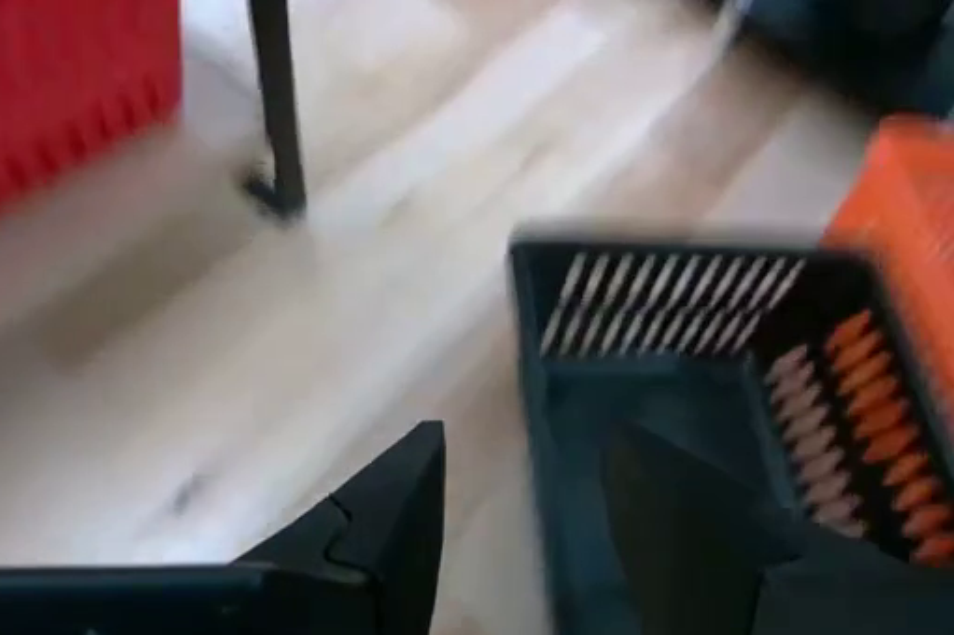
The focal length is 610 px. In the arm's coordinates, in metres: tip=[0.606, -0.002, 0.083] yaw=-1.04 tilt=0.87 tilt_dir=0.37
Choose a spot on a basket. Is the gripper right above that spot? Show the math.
Basket: pixel (953, 202)
Going straight down, the gripper lands at: (452, 532)
Error right in the picture ≈ 0.177 m
Error up in the picture ≈ 0.115 m
Picture right, in the arm's axes = (cos(yaw), sin(yaw)) = (cos(-1.04), sin(-1.04)) = (0.506, -0.862)
Picture up, in the arm's axes = (-sin(yaw), cos(yaw)) = (0.862, 0.506)
Move = error right * picture right + error up * picture up = 0.177 * (0.506, -0.862) + 0.115 * (0.862, 0.506) = (0.189, -0.094) m
Goal = tip + move = (0.606, -0.002) + (0.189, -0.094) = (0.795, -0.096) m
Length of the move = sqrt(0.189^2 + (-0.094)^2) = 0.211 m
Lined up (within 0.02 m)? 0.211 >= 0.02, so no
